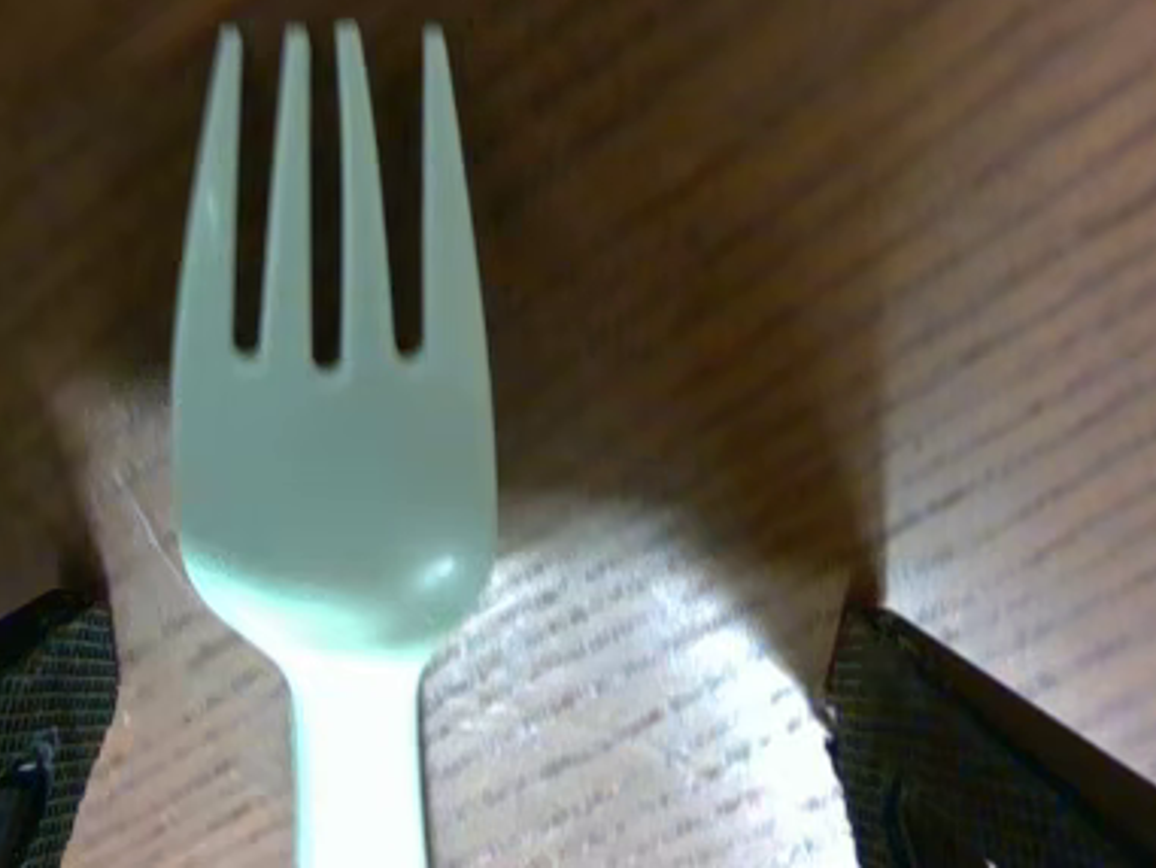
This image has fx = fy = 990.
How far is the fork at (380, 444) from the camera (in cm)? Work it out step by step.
Physical size ≈ 2.6 cm
Endpoints: (174, 444), (493, 444)
Size in the image = 493 - 174 = 319 px
Depth = focal length · physical size / size in the image = 990 · 2.6 / 319 = 8.1 cm
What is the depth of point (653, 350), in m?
0.083
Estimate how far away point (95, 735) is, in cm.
9.7
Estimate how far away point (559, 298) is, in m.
0.082
